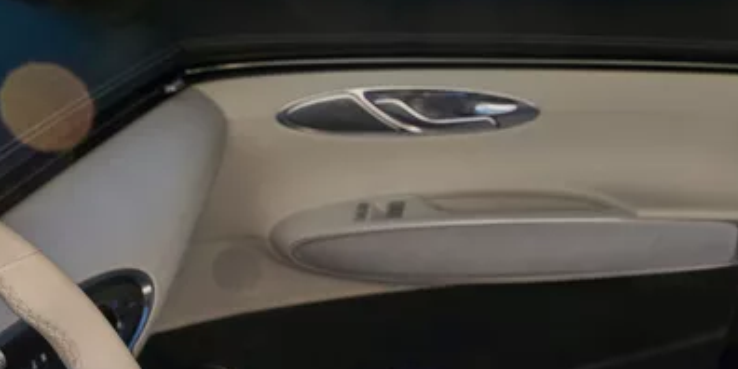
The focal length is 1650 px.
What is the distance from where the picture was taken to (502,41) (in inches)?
92.1

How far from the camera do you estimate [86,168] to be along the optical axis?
1.87 meters

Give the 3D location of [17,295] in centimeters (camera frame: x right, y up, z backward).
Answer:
(-25, -8, -119)

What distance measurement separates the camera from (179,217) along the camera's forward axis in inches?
77.3

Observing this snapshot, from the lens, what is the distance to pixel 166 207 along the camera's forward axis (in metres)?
1.94

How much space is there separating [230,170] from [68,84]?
38 centimetres

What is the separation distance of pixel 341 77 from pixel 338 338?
1.31 ft

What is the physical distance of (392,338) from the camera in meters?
2.44

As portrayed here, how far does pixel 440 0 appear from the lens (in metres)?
2.35

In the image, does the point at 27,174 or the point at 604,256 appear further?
the point at 604,256

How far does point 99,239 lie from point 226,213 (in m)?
0.61

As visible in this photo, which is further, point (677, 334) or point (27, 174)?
point (677, 334)

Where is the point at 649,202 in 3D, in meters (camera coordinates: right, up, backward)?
(0.41, -0.02, -2.39)

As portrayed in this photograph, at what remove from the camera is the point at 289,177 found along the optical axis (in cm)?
237

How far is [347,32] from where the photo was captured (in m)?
2.32

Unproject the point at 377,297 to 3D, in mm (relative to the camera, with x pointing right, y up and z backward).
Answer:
(12, -166, -2442)

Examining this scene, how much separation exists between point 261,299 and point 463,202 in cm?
33

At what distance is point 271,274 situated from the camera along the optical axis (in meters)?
2.44

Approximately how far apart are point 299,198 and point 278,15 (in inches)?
10.4

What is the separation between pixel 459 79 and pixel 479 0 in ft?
0.40
